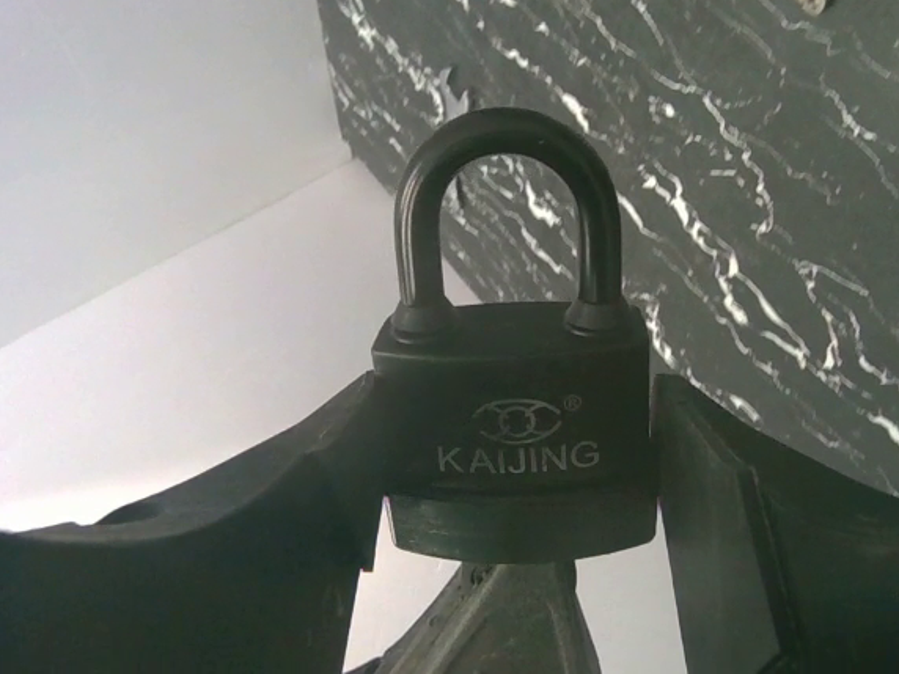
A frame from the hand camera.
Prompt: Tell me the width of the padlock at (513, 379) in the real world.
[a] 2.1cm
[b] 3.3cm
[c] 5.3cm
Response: [c] 5.3cm

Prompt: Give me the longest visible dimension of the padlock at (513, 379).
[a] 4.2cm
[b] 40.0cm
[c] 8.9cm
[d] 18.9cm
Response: [c] 8.9cm

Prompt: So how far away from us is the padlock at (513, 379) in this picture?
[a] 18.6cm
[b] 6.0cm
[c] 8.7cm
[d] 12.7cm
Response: [d] 12.7cm

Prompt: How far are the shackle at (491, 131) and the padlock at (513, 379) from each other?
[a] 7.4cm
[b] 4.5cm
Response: [b] 4.5cm

